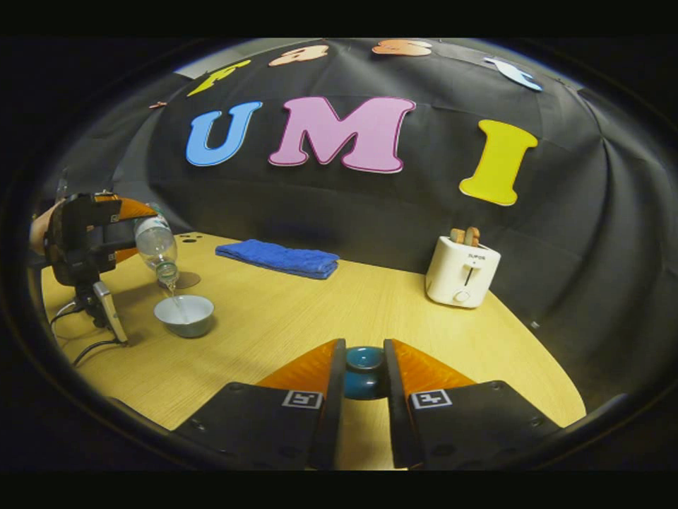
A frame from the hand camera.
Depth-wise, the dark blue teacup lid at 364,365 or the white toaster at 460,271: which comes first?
the dark blue teacup lid
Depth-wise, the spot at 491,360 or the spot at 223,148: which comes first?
the spot at 491,360
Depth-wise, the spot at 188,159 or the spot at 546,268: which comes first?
the spot at 546,268
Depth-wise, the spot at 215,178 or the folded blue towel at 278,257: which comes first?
the folded blue towel at 278,257
